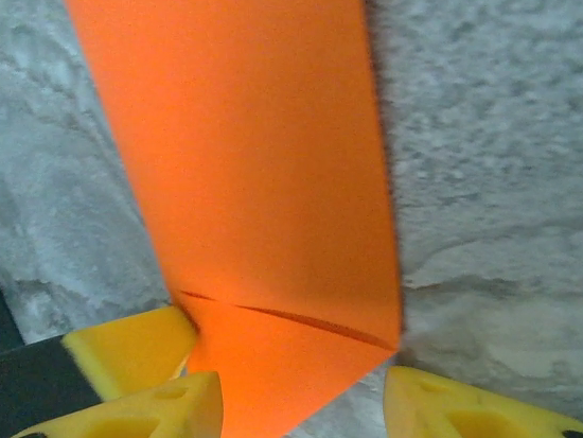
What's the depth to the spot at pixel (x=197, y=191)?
11.8 centimeters.
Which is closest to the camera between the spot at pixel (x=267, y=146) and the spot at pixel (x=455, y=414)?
The spot at pixel (x=455, y=414).
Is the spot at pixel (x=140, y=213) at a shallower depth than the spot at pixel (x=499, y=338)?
No.
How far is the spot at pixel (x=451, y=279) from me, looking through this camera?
7.7 centimeters.
